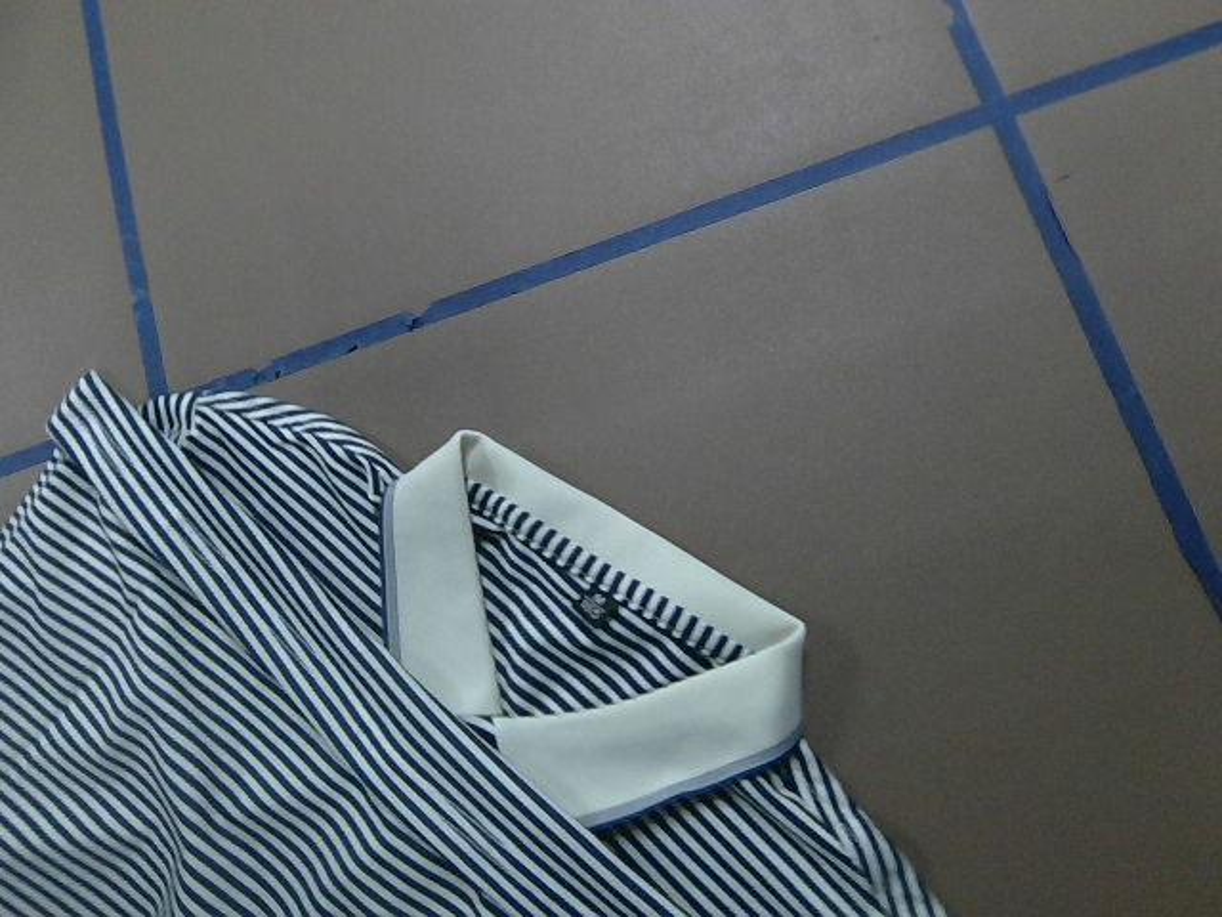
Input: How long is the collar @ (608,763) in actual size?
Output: 0.175 meters, roughly.
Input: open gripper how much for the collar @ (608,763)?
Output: It measures about 0.102 meters.
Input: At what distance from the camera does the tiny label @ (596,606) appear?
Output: That's 0.346 meters.
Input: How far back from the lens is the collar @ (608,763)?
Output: Approximately 0.332 meters.
